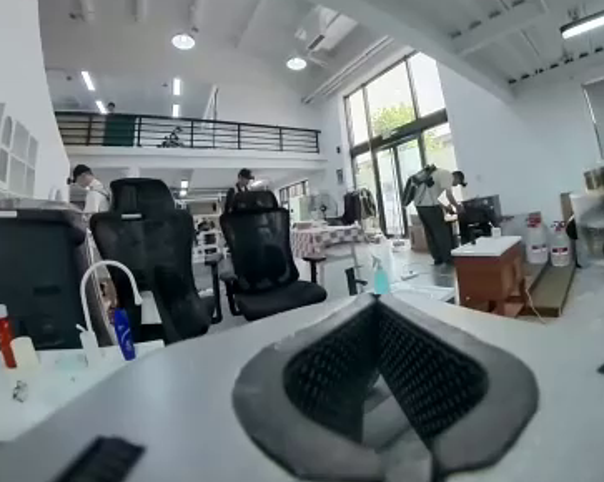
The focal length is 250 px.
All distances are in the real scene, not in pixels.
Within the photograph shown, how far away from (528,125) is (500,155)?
708mm

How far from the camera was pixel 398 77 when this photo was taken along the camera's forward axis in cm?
491.5

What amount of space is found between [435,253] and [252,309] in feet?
9.51

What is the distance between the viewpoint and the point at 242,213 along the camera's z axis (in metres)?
1.91

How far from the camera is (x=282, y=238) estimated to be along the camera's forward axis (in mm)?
1989

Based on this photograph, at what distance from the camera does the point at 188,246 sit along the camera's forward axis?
125.0cm

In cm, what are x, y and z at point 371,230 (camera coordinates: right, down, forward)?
(180.9, -24.5, 649.2)

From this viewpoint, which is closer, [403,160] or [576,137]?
[576,137]

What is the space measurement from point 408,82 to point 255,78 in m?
4.48

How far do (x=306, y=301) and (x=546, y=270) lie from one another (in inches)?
121.25

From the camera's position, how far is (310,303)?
1559mm

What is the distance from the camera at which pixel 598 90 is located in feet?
5.05

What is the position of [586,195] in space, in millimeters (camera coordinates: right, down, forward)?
(266, -25, 143)

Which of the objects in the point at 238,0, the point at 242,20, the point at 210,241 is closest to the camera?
the point at 238,0

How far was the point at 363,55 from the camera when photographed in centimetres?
478.0

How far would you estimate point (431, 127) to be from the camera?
4.45 metres

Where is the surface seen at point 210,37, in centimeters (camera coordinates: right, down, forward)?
(-281.3, -517.1, 541.2)

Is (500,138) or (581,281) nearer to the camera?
(581,281)

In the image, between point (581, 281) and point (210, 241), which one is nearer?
point (581, 281)

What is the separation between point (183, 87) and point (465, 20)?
26.261 ft

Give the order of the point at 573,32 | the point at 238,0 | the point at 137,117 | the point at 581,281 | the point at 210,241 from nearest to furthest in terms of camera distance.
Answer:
1. the point at 573,32
2. the point at 581,281
3. the point at 238,0
4. the point at 137,117
5. the point at 210,241

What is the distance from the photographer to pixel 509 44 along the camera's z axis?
1617mm

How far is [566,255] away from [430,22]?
332.4 cm
